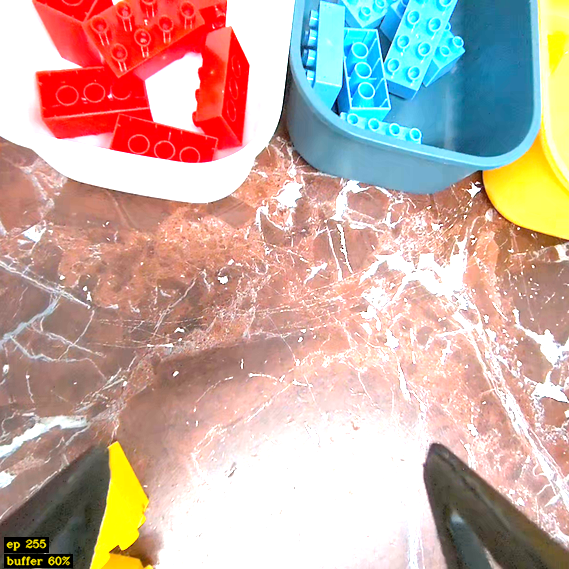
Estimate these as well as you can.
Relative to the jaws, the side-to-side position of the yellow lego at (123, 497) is 7.2 cm to the left.
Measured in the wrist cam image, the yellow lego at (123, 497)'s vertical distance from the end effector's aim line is 7.7 cm down.
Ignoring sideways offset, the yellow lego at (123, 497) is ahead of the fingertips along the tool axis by 4.0 cm.
